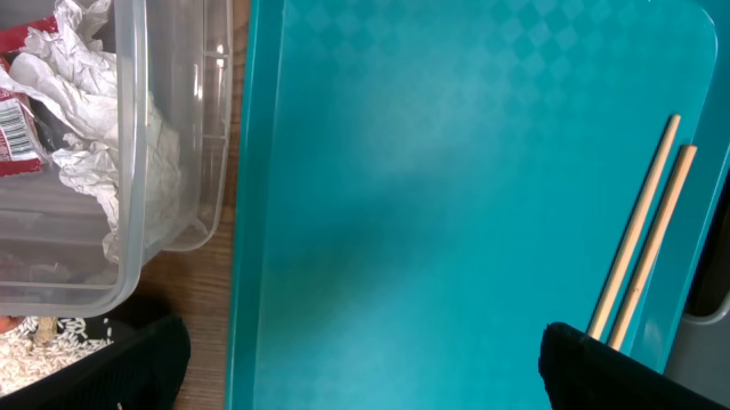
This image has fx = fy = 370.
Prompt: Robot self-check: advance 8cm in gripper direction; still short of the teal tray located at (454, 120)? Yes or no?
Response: yes

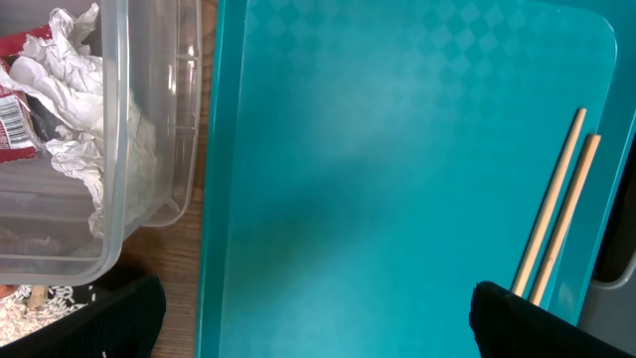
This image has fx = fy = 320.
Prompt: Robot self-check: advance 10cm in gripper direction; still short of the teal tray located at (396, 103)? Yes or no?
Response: yes

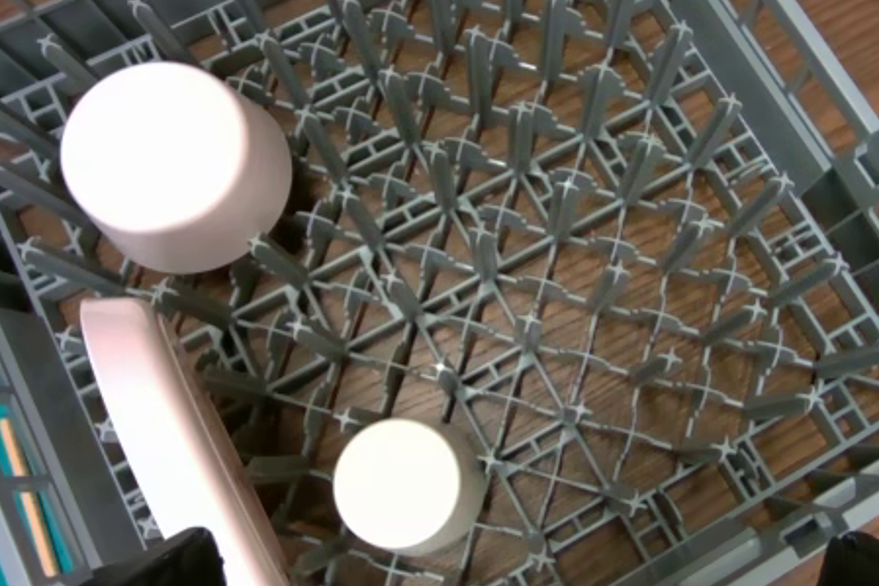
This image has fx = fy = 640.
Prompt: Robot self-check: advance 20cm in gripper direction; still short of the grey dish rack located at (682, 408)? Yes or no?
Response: yes

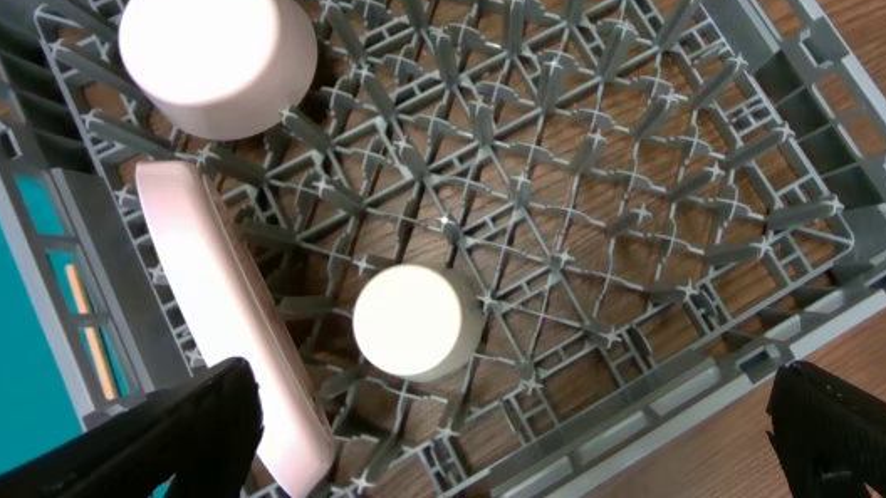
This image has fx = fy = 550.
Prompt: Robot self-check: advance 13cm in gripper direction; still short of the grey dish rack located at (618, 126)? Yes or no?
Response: yes

